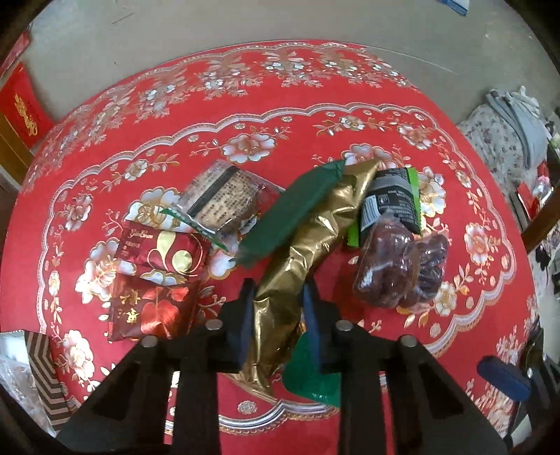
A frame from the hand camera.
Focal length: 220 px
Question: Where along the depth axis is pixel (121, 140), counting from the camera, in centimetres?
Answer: 19.8 centimeters

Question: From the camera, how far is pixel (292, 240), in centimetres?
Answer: 12.0 centimeters

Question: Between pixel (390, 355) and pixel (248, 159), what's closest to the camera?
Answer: pixel (390, 355)

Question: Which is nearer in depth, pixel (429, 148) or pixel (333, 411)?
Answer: pixel (333, 411)

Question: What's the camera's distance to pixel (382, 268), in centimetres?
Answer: 9.8 centimeters

